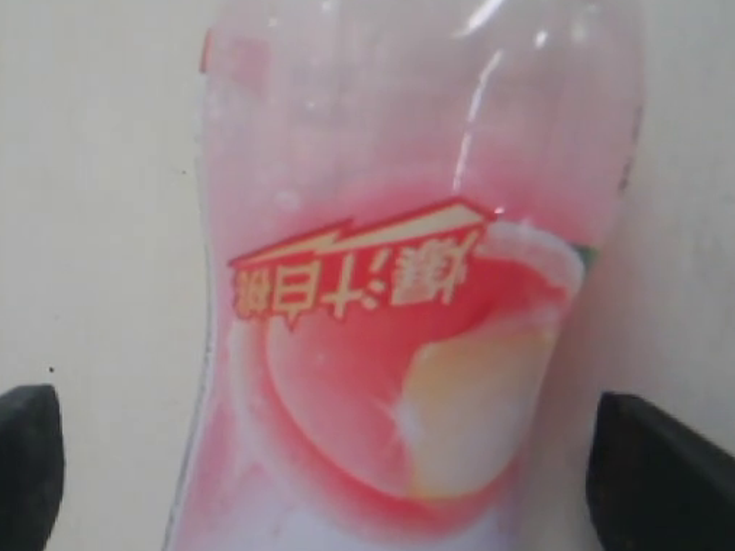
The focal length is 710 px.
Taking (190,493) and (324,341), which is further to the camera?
(190,493)

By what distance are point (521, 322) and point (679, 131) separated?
6.4cm

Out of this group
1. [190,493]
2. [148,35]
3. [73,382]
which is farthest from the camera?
[73,382]

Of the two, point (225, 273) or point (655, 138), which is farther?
point (655, 138)

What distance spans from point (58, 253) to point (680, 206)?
18.2 centimetres

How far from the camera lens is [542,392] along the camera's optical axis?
0.479 feet

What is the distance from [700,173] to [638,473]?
0.053 metres

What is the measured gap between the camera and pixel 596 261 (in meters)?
0.136

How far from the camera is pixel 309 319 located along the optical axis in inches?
3.70

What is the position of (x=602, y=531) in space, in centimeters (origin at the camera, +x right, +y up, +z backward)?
(3.7, -4.1, -11.9)

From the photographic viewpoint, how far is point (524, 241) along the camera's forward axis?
0.084m

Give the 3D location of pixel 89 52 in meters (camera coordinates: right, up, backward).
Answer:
(-0.083, 0.066, -0.208)

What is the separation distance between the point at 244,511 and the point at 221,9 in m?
0.129

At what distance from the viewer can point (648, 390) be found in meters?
0.136

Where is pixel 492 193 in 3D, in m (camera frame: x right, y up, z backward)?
(0.015, 0.010, -0.085)

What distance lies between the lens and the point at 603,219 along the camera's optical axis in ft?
0.440

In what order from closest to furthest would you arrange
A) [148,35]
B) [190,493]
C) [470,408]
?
[470,408] → [190,493] → [148,35]

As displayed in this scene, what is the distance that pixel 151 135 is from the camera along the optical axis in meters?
0.198

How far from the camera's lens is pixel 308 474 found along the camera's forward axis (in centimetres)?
9.9

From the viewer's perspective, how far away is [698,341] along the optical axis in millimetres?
130

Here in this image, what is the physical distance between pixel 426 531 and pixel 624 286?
6.6 cm

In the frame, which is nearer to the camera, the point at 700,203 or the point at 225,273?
the point at 225,273

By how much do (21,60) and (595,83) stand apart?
0.602 feet
